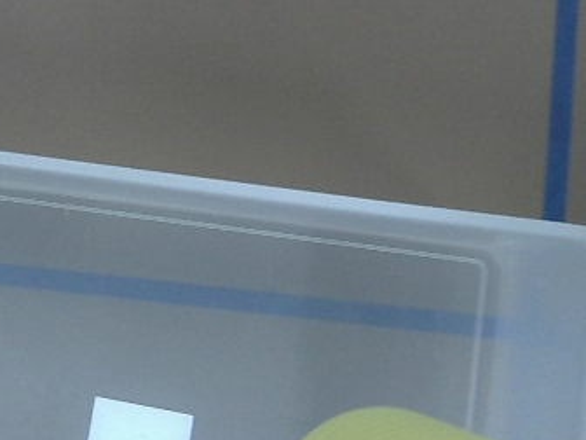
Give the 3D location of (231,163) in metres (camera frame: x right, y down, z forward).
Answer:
(-0.028, -0.026, 0.369)

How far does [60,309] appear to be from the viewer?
364mm

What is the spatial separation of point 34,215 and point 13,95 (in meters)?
0.057

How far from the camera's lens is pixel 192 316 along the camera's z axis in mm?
367

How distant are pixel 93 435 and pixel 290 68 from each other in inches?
7.45

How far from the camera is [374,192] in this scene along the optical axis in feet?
1.221

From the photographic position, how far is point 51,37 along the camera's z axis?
366 mm

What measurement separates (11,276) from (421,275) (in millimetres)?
186

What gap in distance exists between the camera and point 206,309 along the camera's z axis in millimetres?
367

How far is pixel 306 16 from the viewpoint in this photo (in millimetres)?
372

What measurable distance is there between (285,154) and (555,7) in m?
0.140

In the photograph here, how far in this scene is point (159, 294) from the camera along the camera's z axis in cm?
36.6

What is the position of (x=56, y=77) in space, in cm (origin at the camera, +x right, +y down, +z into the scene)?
(-10.9, -6.6, 36.6)

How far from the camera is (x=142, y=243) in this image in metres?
0.366

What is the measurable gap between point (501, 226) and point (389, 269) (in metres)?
0.105

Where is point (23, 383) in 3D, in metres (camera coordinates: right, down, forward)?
(-0.123, 0.074, 0.363)

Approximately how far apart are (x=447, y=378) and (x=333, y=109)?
13.1 centimetres

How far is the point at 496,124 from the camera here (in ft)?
1.232
